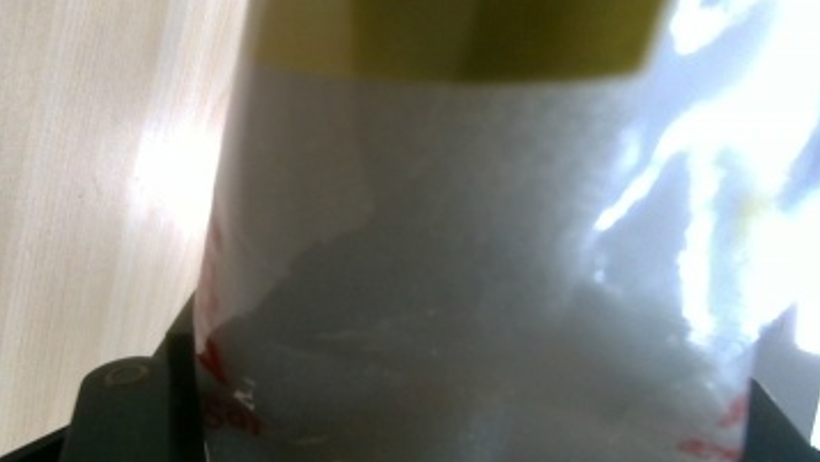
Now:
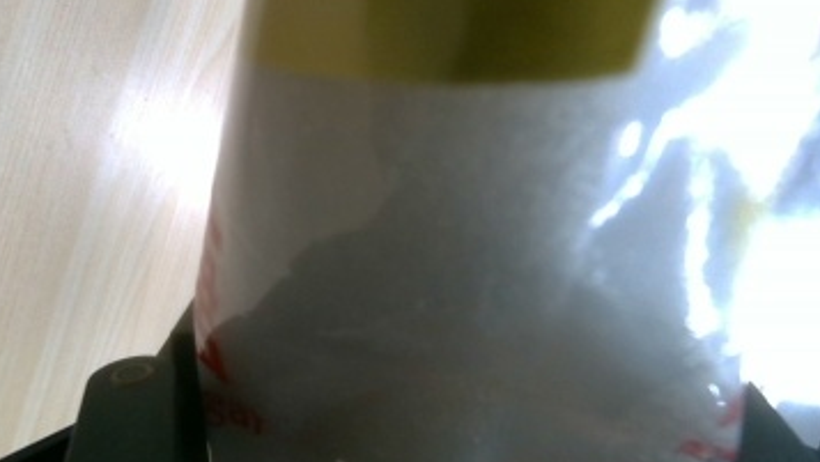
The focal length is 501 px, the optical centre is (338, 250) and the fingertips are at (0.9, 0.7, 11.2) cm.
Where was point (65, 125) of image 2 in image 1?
[93, 173]
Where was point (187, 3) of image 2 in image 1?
[193, 45]
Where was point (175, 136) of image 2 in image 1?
[195, 172]
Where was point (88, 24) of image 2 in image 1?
[105, 76]
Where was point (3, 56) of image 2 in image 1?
[32, 116]
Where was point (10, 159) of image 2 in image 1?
[46, 212]
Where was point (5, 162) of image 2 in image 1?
[42, 215]
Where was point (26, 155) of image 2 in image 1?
[60, 206]
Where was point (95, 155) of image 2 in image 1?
[123, 198]
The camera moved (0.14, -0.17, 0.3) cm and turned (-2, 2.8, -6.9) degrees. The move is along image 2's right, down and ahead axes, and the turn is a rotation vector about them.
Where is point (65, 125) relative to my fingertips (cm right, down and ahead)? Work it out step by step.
Match in image 1: (93, 173)
Lens distortion: small
With the camera's turn undone = (93, 173) rotated by (2, -2.8, 6.9) degrees = (73, 121)
Shift in x = 73 - 65 = 8 px, too small to triangulate
Estimated depth: about 18.8 cm
Right of the camera = (x - centre x) * depth / focal length = (65 - 338) * 18.8 / 501 = -10.2 cm
Down from the camera = (y - centre y) * depth / focal length = (125 - 250) * 18.8 / 501 = -4.7 cm
Offset = (right, down, depth) - fingertips = (-10.2, -4.7, 18.8) - (0.9, 0.7, 11.2) = (-11.1, -5.4, 7.6) cm
Is that point where the fingertips would close? no
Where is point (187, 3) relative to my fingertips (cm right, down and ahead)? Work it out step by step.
Match in image 1: (193, 45)
Lens distortion: small
With the camera's turn undone = (193, 45) rotated by (2, -2.8, 6.9) degrees = (191, 3)
Shift in x = 191 - 187 = 4 px, too small to triangulate
Estimated depth: about 23.7 cm
Right of the camera = (x - centre x) * depth / focal length = (187 - 338) * 23.7 / 501 = -7.1 cm
Down from the camera = (y - centre y) * depth / focal length = (3 - 250) * 23.7 / 501 = -11.7 cm
Offset = (right, down, depth) - fingertips = (-7.1, -11.7, 23.7) - (0.9, 0.7, 11.2) = (-8.0, -12.4, 12.5) cm
Is that point where the fingertips would close? no
